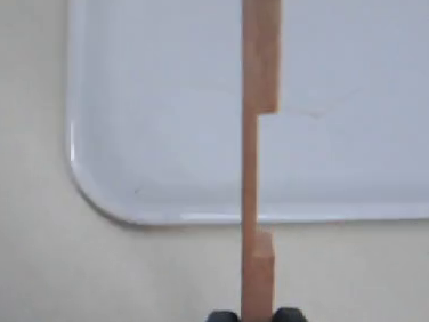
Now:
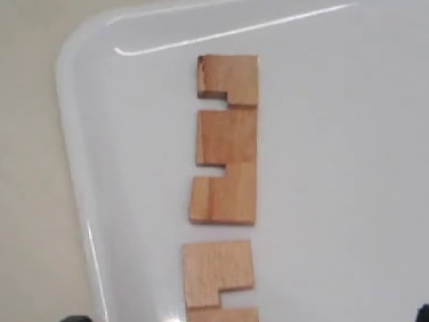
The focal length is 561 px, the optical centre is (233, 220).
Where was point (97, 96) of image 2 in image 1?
out of view
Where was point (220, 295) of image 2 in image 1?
out of view
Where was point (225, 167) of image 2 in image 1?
out of view
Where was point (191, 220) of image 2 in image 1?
out of view
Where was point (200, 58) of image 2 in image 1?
out of view
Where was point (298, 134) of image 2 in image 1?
out of view
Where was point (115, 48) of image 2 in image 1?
out of view
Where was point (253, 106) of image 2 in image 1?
out of view
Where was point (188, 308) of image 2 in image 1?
out of view
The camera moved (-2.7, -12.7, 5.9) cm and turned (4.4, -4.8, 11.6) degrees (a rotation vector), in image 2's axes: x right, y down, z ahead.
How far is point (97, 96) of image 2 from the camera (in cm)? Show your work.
Same point in image 1: out of view, so can't triangulate
Estimated depth ≈ 23.4 cm
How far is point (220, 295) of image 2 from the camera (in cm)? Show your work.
Same point in image 1: out of view, so can't triangulate
Estimated depth ≈ 20.9 cm
